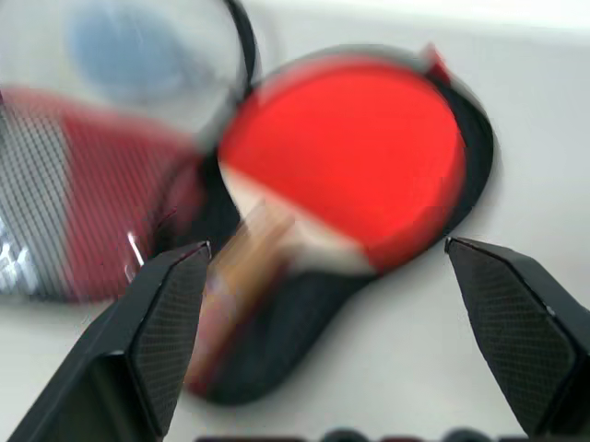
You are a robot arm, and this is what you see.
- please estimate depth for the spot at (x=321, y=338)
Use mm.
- 196 mm.
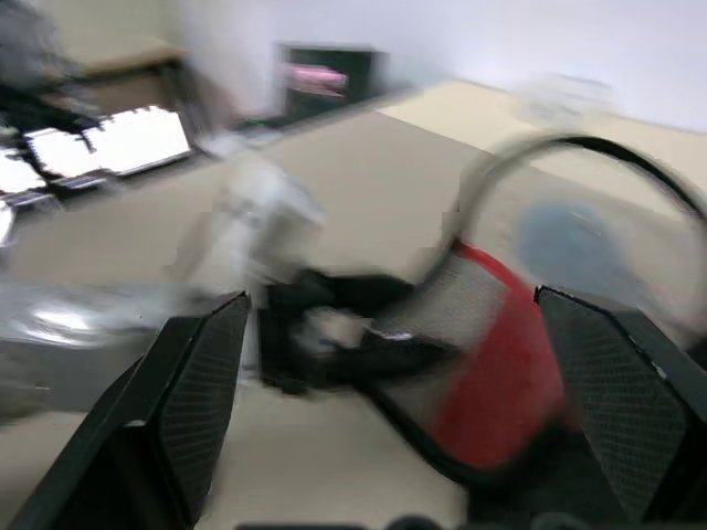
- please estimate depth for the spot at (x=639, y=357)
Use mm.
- 69 mm.
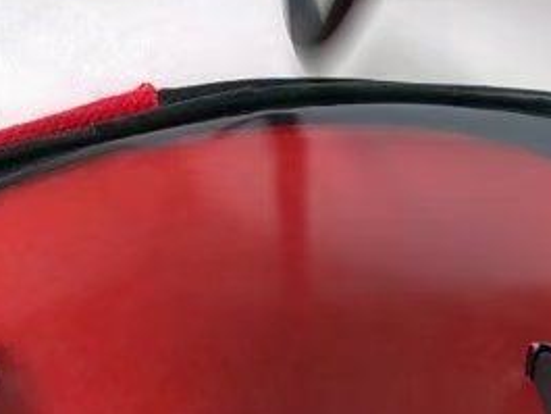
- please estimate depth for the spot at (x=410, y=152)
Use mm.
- 132 mm.
